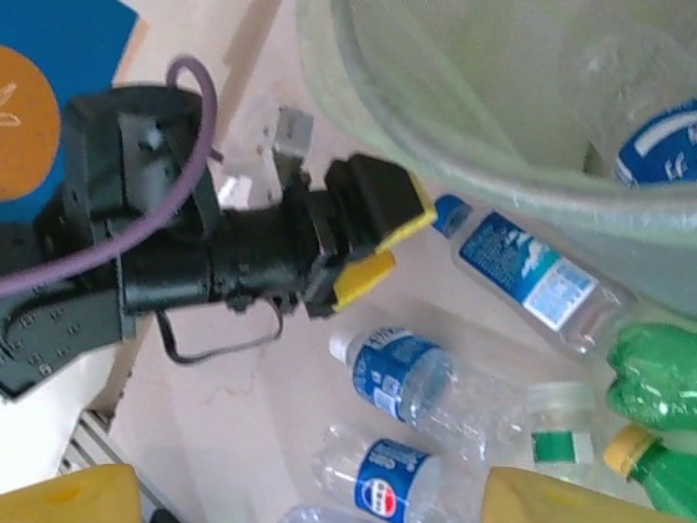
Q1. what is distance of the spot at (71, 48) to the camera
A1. 24.6 in

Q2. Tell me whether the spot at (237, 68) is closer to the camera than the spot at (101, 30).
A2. no

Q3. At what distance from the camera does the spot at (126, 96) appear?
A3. 10.9 in

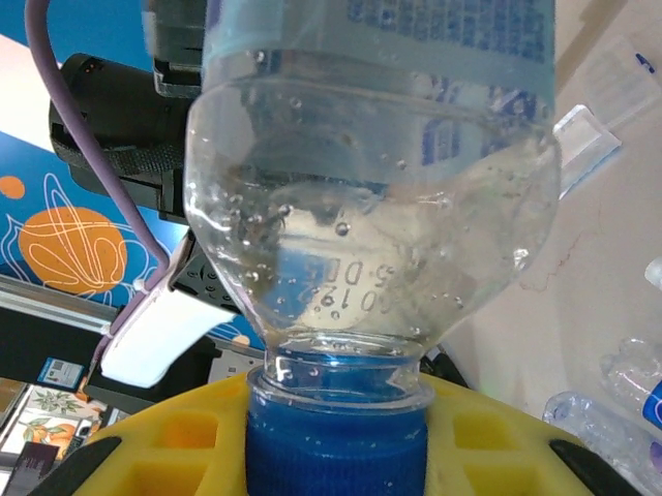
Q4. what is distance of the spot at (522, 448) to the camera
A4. 2.5 in

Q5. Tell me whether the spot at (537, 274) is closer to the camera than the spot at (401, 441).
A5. no

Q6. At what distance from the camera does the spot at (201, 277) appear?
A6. 10.2 in

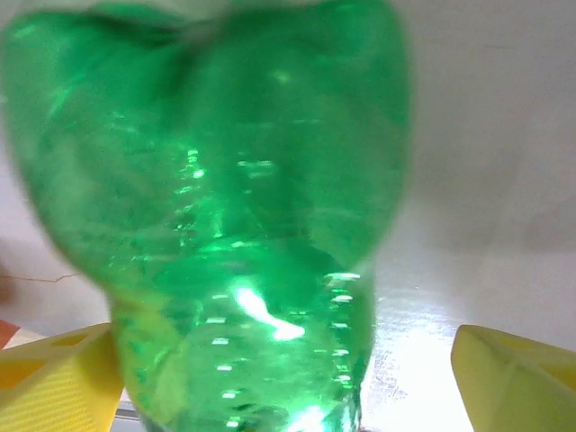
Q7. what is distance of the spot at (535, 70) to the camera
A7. 3.3 in

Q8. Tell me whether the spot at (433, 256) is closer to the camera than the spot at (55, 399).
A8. no

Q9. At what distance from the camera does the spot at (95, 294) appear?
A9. 5.1 in

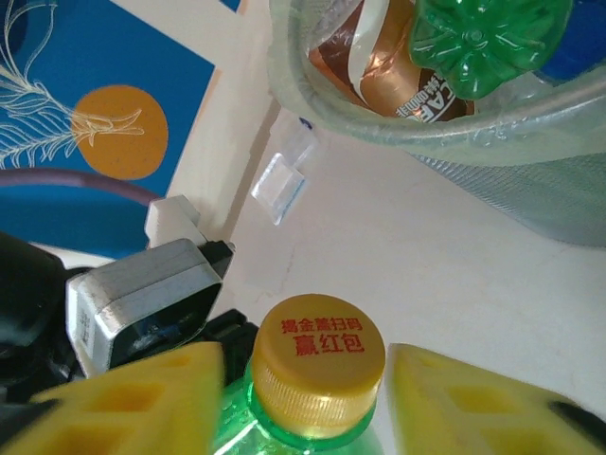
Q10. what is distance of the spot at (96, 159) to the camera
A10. 24.9 in

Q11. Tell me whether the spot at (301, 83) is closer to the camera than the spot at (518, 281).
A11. yes

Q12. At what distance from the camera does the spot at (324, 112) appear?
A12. 7.4 in

